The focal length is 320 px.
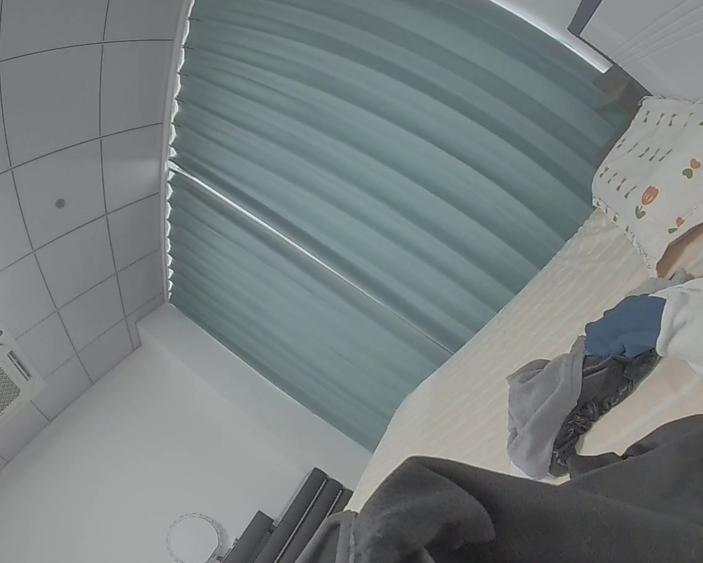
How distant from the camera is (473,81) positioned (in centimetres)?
132.8

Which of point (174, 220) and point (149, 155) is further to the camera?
point (174, 220)

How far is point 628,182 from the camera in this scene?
665 millimetres

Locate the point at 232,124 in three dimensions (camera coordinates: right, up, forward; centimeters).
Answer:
(-76.1, 104.0, 197.0)

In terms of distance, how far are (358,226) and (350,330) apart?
79.7 cm

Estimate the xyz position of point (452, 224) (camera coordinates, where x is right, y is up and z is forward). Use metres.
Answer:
(0.531, 0.310, 1.671)

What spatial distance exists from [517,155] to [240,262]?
2060 mm

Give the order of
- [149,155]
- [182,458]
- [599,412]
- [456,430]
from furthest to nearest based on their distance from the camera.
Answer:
1. [182,458]
2. [149,155]
3. [456,430]
4. [599,412]

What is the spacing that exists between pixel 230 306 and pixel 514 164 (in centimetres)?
251.9

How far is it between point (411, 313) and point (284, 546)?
2.214m

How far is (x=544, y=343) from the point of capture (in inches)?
31.74

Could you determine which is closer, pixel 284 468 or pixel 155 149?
pixel 155 149

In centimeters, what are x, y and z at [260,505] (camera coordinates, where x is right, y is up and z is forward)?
(-89.2, -209.5, 250.0)

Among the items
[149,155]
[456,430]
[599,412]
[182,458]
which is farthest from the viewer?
[182,458]

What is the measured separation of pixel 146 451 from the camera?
2.495 metres

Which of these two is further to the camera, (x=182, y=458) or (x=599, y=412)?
(x=182, y=458)

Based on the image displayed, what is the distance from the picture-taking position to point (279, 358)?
2.891m

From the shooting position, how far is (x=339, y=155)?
1778 millimetres

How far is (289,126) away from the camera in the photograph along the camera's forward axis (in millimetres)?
1814

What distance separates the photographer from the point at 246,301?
2723 millimetres

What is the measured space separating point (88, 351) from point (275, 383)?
1924 mm

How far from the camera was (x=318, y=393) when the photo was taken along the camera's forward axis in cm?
286.6

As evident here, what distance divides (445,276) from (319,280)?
880 mm
